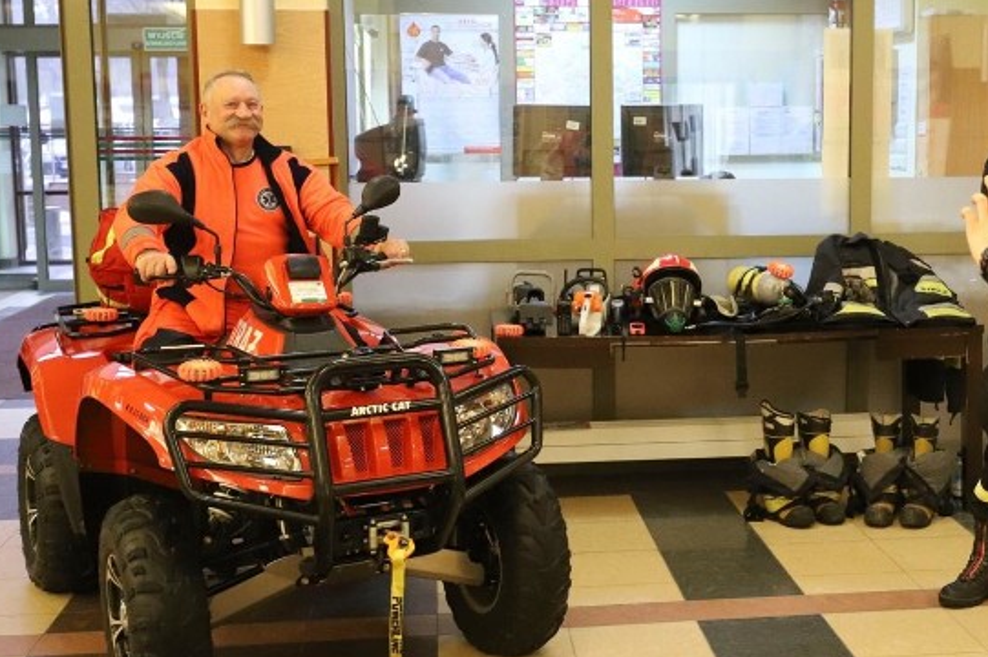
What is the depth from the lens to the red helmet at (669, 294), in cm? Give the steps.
Edge pixels: (670, 253), (670, 334)
Physical span across the view: about 30.3 cm
Apparent span = 334 - 253 = 81 px
Focal length: about 1430 px
Distance from the camera = focal length * physical span / apparent span = 1430 * 30.3 / 81 = 534.9 cm
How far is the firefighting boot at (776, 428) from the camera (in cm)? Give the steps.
Edge pixels: (771, 403), (774, 462)
Physical span across the view: about 22.1 cm
Apparent span = sqrt((774 - 771)^2 + (462 - 403)^2) = 59 px
Distance from the camera = focal length * physical span / apparent span = 1430 * 22.1 / 59 = 535.6 cm
